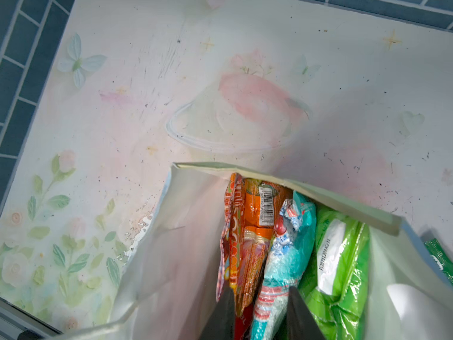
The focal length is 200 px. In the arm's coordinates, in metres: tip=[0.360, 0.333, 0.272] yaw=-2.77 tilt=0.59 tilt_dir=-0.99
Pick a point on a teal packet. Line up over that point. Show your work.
Teal packet: pixel (288, 261)
Spot straight below the gripper: (276, 230)
Gap right in the picture ~ 0.016 m
Gap up in the picture ~ -0.002 m
Picture right, in the arm's axes = (cos(yaw), sin(yaw)) = (cos(-2.77), sin(-2.77)) = (-0.932, -0.363)
Picture up, in the arm's axes = (-sin(yaw), cos(yaw)) = (0.363, -0.932)
Move = gap right * picture right + gap up * picture up = 0.016 * (-0.932, -0.363) + (-0.002) * (0.363, -0.932) = (-0.016, -0.004) m
Target = tip + move = (0.360, 0.333) + (-0.016, -0.004) = (0.344, 0.329) m
Distance to move = sqrt((-0.016)**2 + (-0.004)**2) = 0.016 m
Lined up before moving (within 0.02 m)? 0.016 < 0.02, so yes
